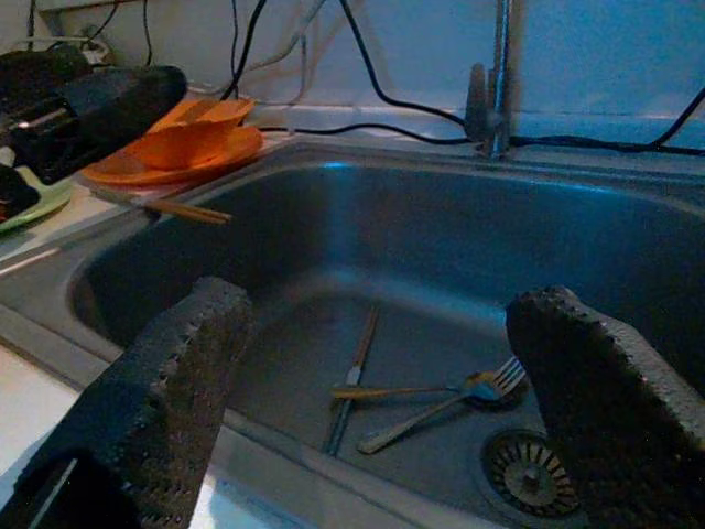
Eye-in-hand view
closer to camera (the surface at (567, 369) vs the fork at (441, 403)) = surface at (567, 369)
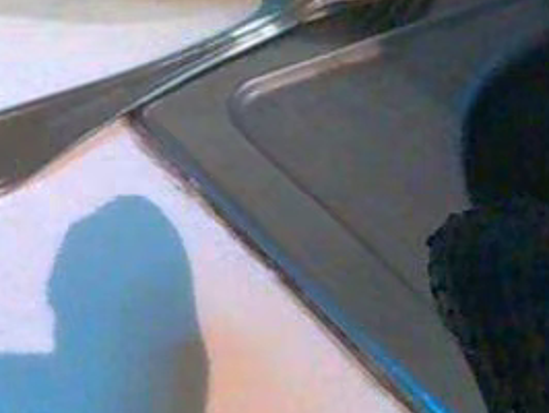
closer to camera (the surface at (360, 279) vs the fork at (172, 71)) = surface at (360, 279)
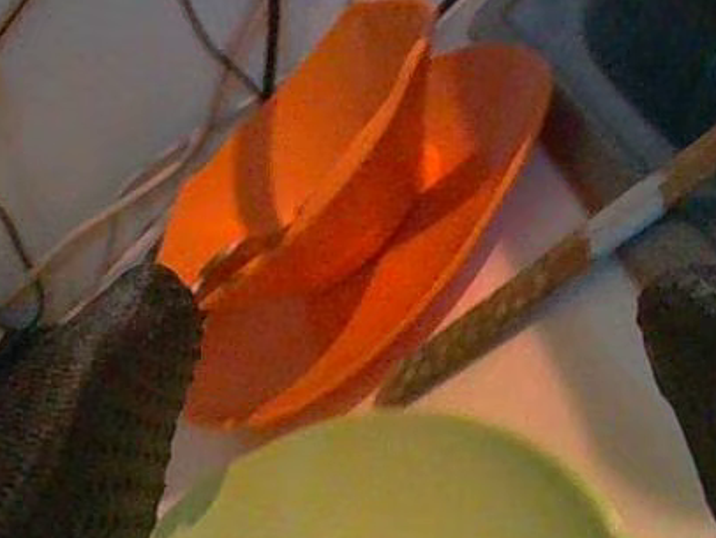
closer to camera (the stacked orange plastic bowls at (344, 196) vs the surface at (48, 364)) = surface at (48, 364)
